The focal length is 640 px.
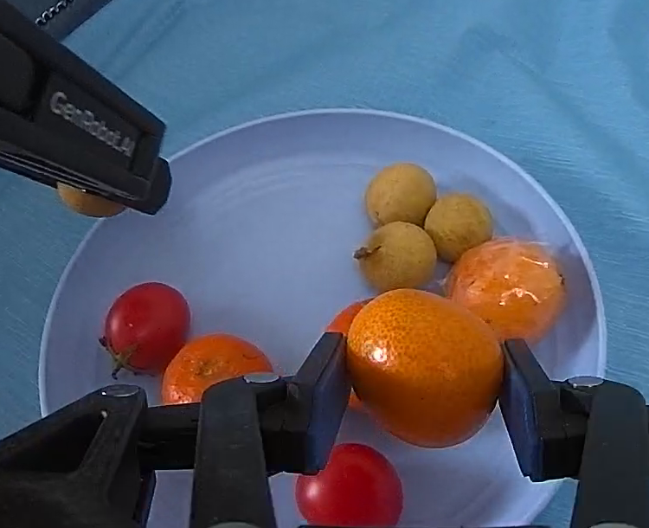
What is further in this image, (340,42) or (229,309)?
(340,42)

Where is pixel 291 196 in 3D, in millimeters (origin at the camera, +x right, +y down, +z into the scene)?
(-14, -27, 260)

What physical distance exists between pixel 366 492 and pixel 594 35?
9.77 inches

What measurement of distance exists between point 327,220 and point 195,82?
0.125 m

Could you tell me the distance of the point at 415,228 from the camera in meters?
0.224

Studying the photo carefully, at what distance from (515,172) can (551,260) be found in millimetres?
45

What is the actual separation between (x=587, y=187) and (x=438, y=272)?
76 millimetres

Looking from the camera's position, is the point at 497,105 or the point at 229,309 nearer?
the point at 229,309

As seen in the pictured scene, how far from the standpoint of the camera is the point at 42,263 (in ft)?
0.894

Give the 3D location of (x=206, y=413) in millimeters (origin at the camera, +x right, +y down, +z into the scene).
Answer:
(-17, 21, 90)

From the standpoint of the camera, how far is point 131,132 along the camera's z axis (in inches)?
5.33

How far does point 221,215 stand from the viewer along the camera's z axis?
260 mm

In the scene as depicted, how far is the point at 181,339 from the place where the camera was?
0.735ft

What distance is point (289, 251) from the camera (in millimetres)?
248

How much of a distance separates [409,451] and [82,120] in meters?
0.136

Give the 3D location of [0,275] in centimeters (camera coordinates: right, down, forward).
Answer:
(-15.0, 0.8, 27.3)

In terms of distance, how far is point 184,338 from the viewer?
226mm

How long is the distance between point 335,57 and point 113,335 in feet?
0.581

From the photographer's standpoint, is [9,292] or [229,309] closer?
[229,309]

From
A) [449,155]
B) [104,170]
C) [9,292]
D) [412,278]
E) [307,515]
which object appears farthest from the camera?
[9,292]

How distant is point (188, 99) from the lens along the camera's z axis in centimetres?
31.7

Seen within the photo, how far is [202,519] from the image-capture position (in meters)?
0.066

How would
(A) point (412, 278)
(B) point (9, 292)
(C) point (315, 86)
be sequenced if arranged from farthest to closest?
(C) point (315, 86), (B) point (9, 292), (A) point (412, 278)
